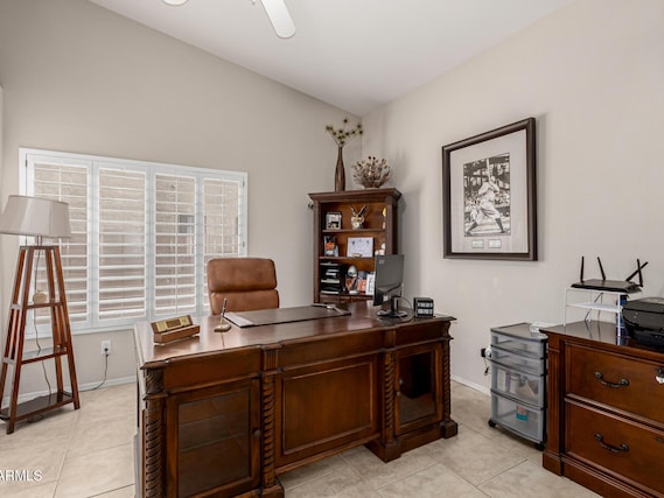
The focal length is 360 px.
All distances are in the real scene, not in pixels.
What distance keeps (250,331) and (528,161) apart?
7.59 feet

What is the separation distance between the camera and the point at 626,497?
67.5 inches

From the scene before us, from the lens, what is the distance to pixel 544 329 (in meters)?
2.10

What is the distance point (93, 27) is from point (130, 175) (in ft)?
4.36

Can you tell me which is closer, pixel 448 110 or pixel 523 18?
pixel 523 18

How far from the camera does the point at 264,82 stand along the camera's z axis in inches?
160

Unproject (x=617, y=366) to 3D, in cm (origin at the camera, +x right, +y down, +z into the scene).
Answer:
(141, 58, 177)

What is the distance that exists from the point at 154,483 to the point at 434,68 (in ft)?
12.1

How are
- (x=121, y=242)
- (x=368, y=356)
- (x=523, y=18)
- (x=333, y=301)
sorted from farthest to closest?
1. (x=333, y=301)
2. (x=121, y=242)
3. (x=523, y=18)
4. (x=368, y=356)

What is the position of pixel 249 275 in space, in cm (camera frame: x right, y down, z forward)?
(-65, 21, 282)

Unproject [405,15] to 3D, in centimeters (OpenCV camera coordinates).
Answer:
(55, -175, 270)

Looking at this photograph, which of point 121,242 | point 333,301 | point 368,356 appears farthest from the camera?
point 333,301

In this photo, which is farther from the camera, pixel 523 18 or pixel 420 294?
pixel 420 294

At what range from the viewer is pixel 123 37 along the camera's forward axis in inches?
131

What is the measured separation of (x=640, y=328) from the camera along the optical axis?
5.66 feet

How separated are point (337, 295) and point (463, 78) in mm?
2450

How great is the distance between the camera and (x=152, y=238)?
342 centimetres

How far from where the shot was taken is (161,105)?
11.5ft

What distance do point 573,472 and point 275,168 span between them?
11.9 feet

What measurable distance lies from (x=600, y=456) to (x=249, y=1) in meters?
3.76

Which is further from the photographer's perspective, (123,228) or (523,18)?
(123,228)

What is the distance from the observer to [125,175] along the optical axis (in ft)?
10.9

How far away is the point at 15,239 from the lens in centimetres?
294
